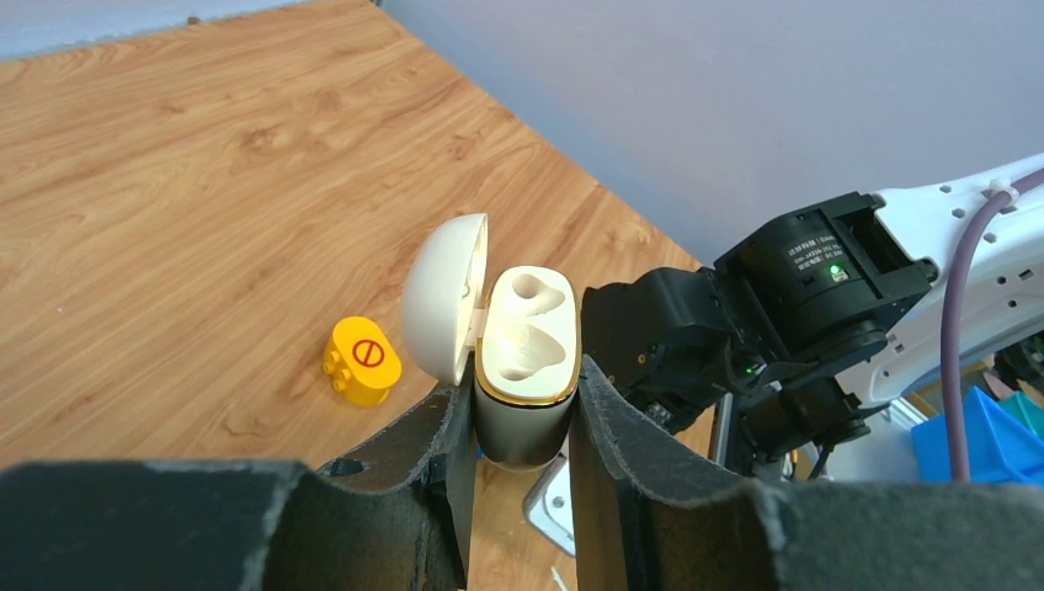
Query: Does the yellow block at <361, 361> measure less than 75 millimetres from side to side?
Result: Yes
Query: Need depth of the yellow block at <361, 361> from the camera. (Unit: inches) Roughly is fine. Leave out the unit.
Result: 15
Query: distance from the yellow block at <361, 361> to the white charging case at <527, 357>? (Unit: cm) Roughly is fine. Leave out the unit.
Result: 30
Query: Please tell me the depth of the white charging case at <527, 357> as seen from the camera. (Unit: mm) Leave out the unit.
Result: 115
